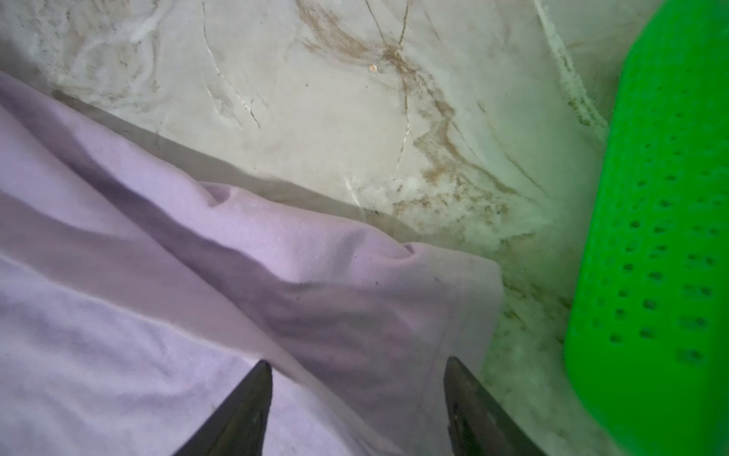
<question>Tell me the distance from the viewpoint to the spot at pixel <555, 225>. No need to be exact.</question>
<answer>About 0.13 m.</answer>
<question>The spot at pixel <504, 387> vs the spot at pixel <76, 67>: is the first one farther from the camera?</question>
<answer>No</answer>
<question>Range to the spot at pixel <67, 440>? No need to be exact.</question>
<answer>Roughly 0.13 m from the viewpoint.</answer>
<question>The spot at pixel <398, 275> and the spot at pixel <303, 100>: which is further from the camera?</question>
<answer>That's the spot at pixel <303, 100>.</answer>
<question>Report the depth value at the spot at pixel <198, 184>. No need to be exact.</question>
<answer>About 0.14 m.</answer>
